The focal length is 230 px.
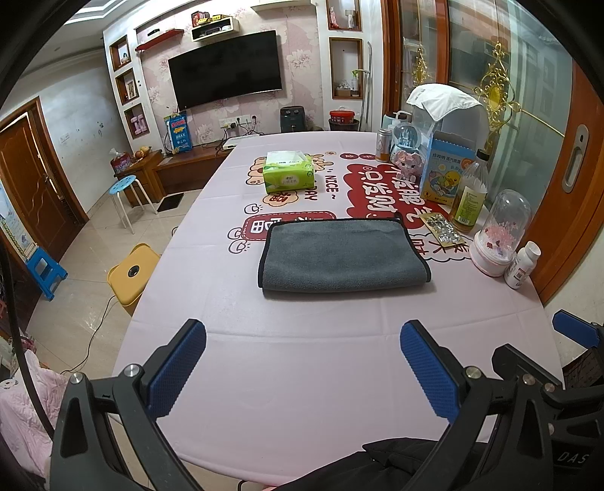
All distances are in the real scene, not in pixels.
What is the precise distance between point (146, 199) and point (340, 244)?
2.44m

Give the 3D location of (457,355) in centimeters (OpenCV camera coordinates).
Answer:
(24.7, 15.6, 28.0)

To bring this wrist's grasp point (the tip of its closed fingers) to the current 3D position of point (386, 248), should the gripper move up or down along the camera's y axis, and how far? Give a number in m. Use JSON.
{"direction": "up", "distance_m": 0.049}

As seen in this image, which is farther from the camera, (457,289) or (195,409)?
(457,289)

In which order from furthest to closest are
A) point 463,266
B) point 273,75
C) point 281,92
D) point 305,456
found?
1. point 281,92
2. point 273,75
3. point 463,266
4. point 305,456

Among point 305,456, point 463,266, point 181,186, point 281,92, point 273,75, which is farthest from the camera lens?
point 181,186

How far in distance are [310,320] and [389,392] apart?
16.4cm

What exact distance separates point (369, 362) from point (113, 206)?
11.059ft

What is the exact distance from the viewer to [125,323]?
46.10 inches

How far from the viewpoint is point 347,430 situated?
234 mm

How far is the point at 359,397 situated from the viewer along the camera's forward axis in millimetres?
265

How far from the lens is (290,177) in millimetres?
584

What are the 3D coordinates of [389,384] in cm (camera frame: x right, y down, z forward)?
(12.3, 17.8, 27.1)

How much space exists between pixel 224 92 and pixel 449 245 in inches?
89.91

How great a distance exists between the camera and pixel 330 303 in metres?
0.37

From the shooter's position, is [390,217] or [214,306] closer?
[214,306]

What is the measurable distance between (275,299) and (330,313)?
94mm

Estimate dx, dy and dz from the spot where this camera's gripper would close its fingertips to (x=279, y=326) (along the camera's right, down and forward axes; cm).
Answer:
(-3.2, 7.5, 22.0)

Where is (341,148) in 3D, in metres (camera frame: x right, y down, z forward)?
(0.153, -0.408, 0.812)

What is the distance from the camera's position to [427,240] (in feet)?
1.49

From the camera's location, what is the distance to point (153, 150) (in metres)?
2.09

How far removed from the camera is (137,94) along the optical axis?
5.158ft

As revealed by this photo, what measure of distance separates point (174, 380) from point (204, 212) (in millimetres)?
578

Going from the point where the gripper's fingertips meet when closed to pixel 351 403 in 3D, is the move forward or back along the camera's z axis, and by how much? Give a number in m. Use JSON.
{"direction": "forward", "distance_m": 0.130}

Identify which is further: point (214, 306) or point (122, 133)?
point (122, 133)

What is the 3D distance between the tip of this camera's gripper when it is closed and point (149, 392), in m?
0.09

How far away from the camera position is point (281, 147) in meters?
0.85
